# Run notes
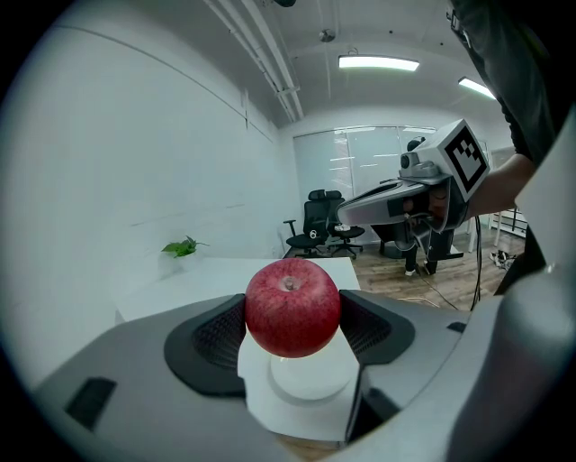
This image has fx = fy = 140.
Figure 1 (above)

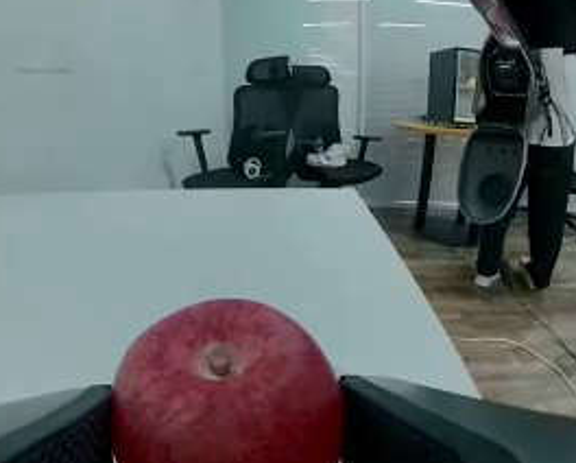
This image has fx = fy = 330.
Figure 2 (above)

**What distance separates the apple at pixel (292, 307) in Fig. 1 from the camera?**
Roughly 2.6 inches.

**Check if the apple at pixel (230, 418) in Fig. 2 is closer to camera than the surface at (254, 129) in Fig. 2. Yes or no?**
Yes.

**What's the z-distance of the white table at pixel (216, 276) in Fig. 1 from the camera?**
About 22.8 inches.

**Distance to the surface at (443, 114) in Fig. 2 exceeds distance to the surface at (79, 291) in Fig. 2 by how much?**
The surface at (443, 114) in Fig. 2 is 69.4 inches farther back.

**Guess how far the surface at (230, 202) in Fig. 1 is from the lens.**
About 46.0 inches from the camera.

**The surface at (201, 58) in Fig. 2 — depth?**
Somewhere near 93.7 inches.

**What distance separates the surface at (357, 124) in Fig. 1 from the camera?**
85.7 inches.

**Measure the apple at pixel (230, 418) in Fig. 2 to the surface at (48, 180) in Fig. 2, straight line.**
The distance is about 47.1 inches.

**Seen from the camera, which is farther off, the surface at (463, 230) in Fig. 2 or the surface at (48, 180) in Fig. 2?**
Looks like the surface at (463, 230) in Fig. 2.

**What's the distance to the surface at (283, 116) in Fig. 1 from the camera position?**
96.8 inches, roughly.

